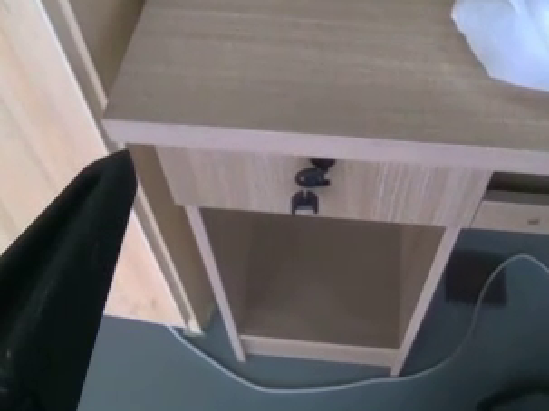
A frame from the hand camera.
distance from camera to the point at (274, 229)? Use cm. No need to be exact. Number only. 105
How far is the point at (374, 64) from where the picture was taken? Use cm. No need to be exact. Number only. 48
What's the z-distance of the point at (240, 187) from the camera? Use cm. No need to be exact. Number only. 52
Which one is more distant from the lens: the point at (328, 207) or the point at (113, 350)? point at (113, 350)
